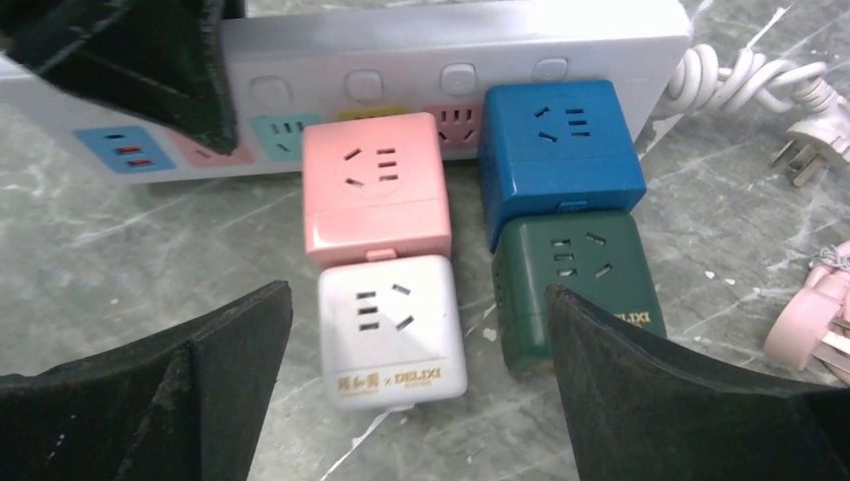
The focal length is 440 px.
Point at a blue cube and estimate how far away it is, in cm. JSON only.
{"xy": [558, 164], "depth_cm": 17.8}
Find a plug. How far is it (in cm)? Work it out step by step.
Position in the image: (394, 361)
Edge pixels: (381, 261), (399, 409)
Span in pixels = √((399 - 381)² + (409 - 261)²) = 149 px
Real span ≈ 5.8 cm
Distance = focal length × real span / span in pixels = 440 × 5.8 / 149 = 17.1 cm
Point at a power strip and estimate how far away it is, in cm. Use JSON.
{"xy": [338, 65], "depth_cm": 18.3}
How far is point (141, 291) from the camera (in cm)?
24.2
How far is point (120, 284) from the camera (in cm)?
24.4
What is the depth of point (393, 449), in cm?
21.1
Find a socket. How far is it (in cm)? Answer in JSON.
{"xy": [576, 251], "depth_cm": 17.3}
